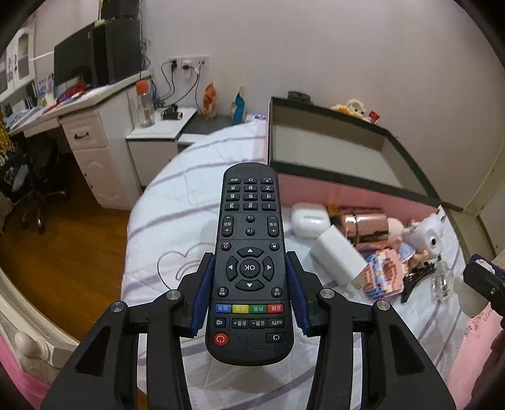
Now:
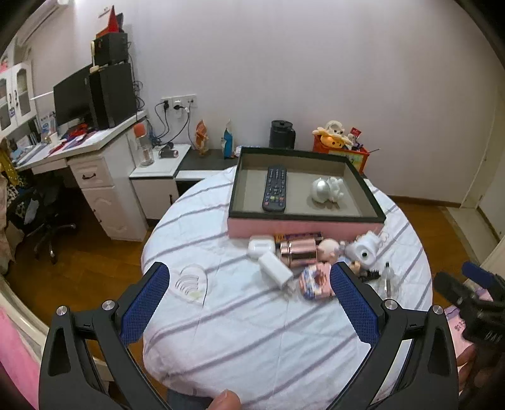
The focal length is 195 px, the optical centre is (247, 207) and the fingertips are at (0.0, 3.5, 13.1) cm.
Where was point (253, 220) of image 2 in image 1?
[306, 180]
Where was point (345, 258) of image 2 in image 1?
[408, 245]
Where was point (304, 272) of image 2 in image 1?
[372, 261]
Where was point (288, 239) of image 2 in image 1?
[351, 213]
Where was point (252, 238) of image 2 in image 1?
[298, 207]
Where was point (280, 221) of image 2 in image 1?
[340, 186]
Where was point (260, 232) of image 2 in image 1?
[310, 200]
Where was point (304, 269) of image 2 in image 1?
[371, 256]
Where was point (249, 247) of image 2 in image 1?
[293, 219]
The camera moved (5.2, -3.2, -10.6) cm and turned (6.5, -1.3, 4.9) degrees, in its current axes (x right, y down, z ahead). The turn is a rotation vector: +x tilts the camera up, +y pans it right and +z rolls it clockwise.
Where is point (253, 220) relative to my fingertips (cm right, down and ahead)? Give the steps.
Match in image 1: (306, 180)
Lens distortion: small
Corrected for the turn = (306, 180) rotated by (-6.5, 1.3, -4.9) degrees = (309, 197)
Parallax in x = 309 - 253 = 56 px
Pixels from centre = 309 - 247 = 62 px
Depth = (focal length × move right - pixels from centre × move ahead) / parallax = (195 × 5.2 - 62 × (-10.6)) / 56 = (1014 - (-657.2)) / 56 = 1671.2 / 56 = 29.8 cm
Right of the camera = (x - centre x) × depth / focal length = (253 - 247) × 29.8 / 195 = 0.9 cm
Down from the camera = (y - centre y) × depth / focal length = (220 - 207) × 29.8 / 195 = 2.0 cm
From the fingertips = (right, down, depth) - fingertips = (0.9, 2.0, 29.8) - (0.0, 3.5, 13.1) = (0.9, -1.5, 16.7) cm
Is that point where the fingertips would close? no
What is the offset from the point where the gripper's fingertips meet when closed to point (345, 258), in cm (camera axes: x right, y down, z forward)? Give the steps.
Match in image 1: (408, 245)
Lens distortion: too large to triangulate
Depth by eye ≈ 27.2 cm
Right of the camera ≈ 15.4 cm
Down from the camera ≈ 8.0 cm
From the fingertips = (right, down, depth) - fingertips = (15.4, 8.0, 27.2) - (0.0, 3.5, 13.1) = (15.4, 4.5, 14.1) cm
Is that point where the fingertips would close? no
